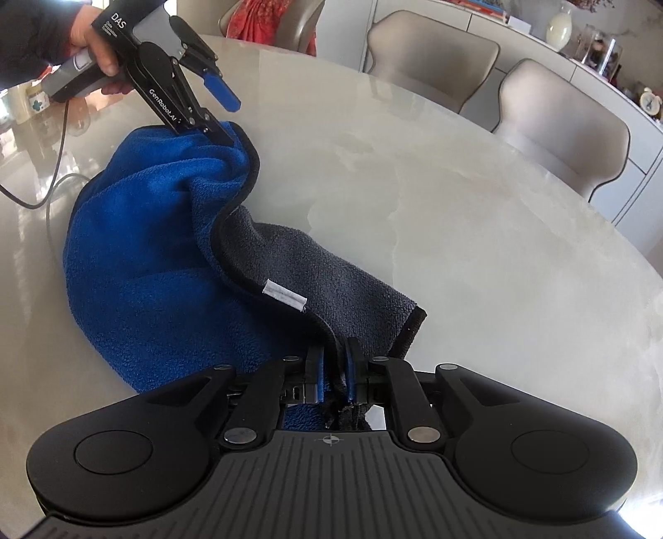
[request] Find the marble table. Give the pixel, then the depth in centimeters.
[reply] (476, 231), 25.3 cm
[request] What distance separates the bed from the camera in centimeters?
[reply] No bed in view, so I can't say.
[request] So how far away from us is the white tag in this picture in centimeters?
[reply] 14.0 cm
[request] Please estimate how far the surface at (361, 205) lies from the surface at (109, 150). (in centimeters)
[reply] 29.7 cm
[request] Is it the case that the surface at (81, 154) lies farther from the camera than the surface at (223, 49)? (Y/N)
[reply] N
